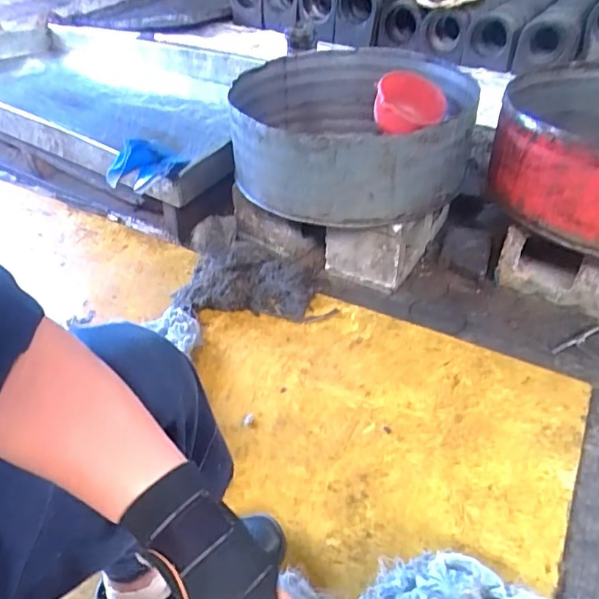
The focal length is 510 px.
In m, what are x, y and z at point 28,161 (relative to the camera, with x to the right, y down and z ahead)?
(-0.871, -0.442, 1.647)

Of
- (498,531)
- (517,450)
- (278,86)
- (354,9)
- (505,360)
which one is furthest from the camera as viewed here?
(354,9)

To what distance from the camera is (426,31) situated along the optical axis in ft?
7.412

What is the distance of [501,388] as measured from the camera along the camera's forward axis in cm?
95.0

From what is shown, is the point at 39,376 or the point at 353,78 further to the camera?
the point at 353,78

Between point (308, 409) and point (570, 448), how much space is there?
0.446 m

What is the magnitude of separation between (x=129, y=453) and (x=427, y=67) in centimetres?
120.8

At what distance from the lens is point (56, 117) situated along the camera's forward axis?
6.077ft

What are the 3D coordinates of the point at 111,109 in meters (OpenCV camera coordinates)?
(-0.646, -0.657, 1.768)

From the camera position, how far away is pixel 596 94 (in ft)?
3.823

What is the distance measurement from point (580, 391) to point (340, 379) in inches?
17.31

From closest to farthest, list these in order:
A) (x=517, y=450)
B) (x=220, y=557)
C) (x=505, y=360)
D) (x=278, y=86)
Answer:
1. (x=220, y=557)
2. (x=517, y=450)
3. (x=505, y=360)
4. (x=278, y=86)

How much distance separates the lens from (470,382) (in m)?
0.964

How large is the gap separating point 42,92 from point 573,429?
2145 mm

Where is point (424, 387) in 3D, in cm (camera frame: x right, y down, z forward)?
(23.5, 16.5, 96.2)

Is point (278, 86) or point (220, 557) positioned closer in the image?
point (220, 557)

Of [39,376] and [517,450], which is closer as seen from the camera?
[39,376]

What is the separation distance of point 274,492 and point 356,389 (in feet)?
0.850

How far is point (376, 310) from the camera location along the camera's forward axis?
1123 millimetres

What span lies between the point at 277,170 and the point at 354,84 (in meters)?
0.558

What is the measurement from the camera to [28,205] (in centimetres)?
149.2

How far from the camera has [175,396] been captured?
0.385m

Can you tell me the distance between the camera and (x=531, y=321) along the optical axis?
107.1 cm
